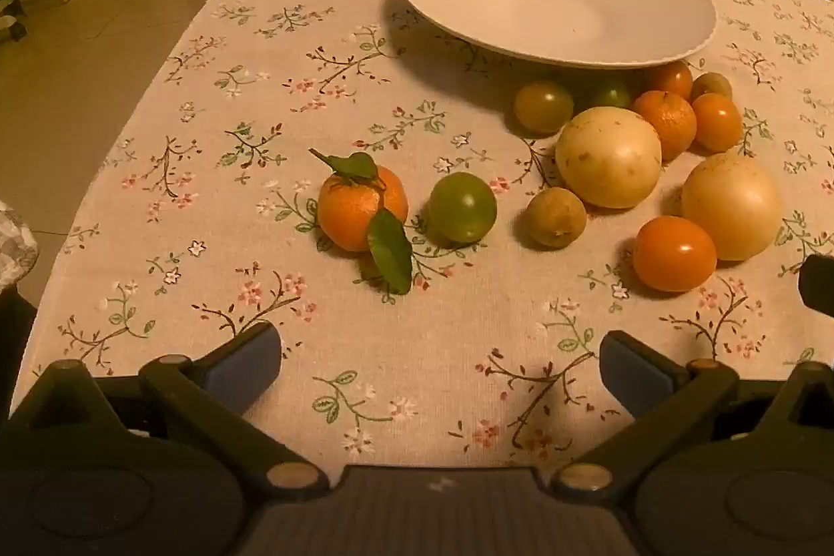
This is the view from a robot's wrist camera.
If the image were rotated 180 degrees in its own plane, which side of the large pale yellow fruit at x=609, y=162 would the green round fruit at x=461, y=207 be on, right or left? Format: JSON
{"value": "right"}
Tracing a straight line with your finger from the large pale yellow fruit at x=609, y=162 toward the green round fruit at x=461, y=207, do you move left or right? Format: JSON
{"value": "left"}
